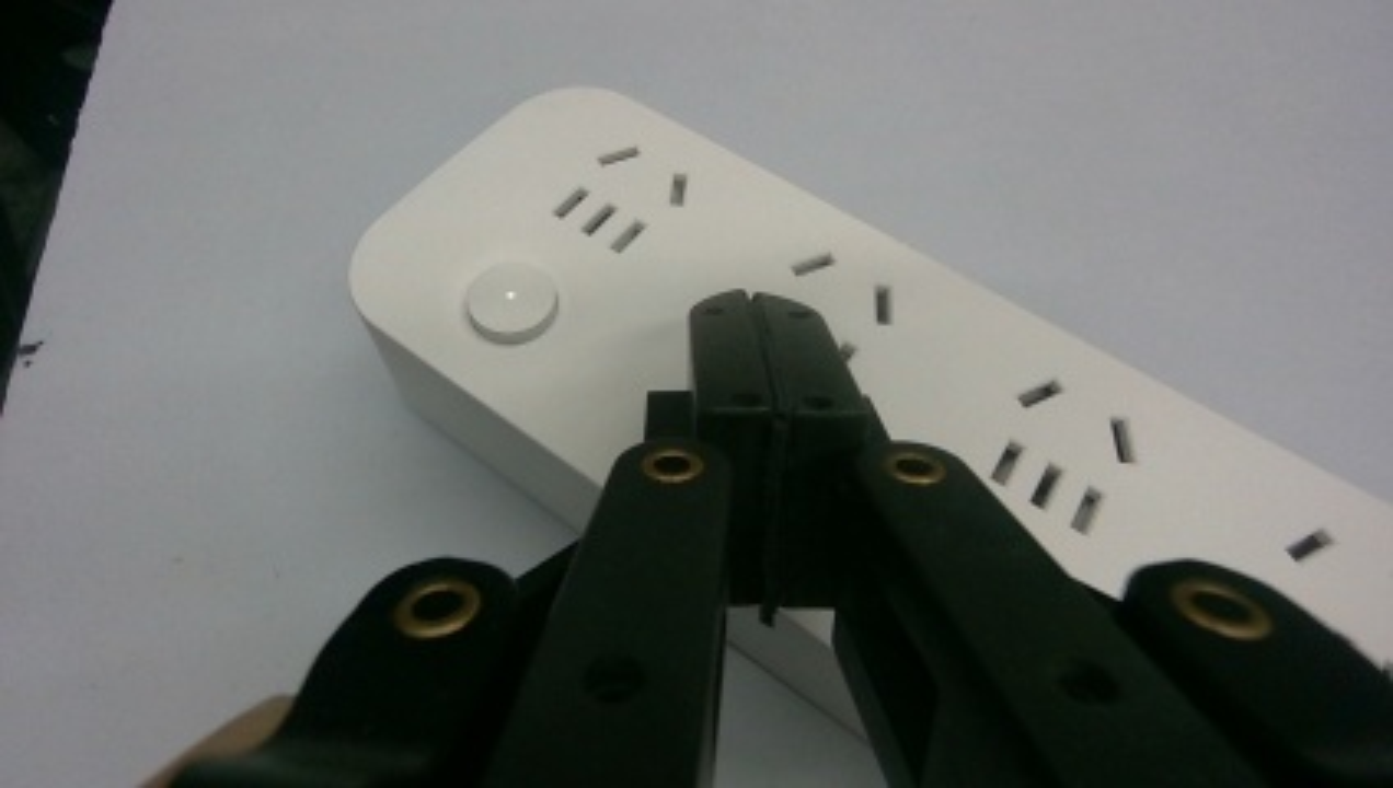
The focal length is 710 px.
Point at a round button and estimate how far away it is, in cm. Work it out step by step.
Pixel: (510, 303)
Edge pixels: (468, 303), (556, 303)
Apparent size = 556 - 468 = 88 px
Real size ≈ 1.4 cm
Depth = focal length * real size / apparent size = 710 * 1.4 / 88 = 11.3 cm
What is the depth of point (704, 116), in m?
0.181
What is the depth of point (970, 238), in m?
0.165
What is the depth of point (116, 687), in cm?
11.2
